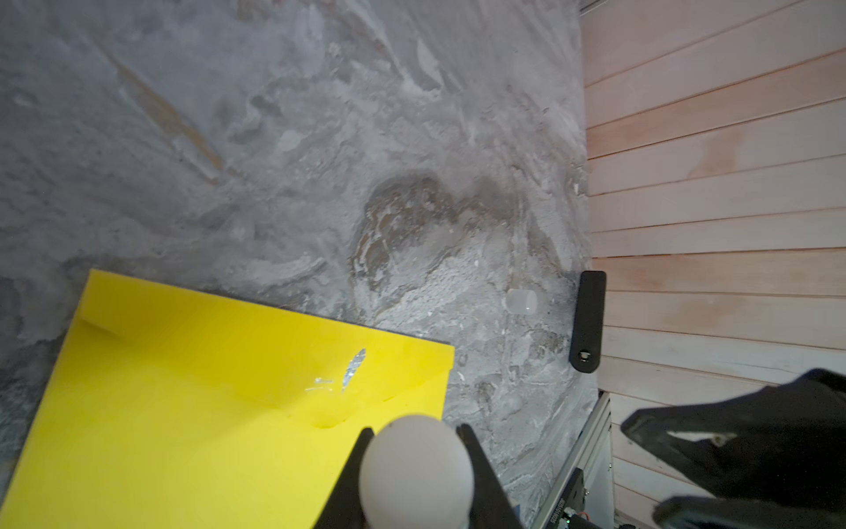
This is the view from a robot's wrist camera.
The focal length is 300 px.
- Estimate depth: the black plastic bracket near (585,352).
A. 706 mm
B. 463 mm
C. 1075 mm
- B. 463 mm
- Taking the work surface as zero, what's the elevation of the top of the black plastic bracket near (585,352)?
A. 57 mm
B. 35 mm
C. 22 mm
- B. 35 mm
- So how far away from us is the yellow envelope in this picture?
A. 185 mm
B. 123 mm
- B. 123 mm
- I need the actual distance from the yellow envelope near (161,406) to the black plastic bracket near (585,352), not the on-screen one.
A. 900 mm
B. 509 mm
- B. 509 mm
